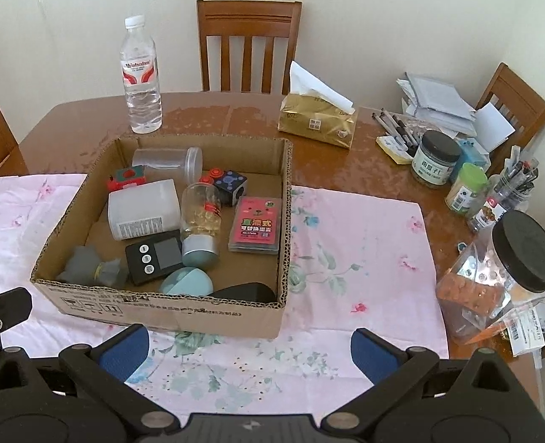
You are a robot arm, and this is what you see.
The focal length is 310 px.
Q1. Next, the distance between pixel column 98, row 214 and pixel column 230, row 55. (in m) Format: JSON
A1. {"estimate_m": 0.987}

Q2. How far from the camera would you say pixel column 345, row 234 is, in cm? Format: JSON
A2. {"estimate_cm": 40.1}

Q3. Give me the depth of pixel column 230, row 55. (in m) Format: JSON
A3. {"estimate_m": 1.112}

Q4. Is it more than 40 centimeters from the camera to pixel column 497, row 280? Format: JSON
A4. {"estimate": false}

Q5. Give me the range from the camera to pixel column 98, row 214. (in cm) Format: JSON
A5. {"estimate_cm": 37.0}

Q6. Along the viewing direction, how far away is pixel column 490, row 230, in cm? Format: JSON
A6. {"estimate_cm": 27.8}

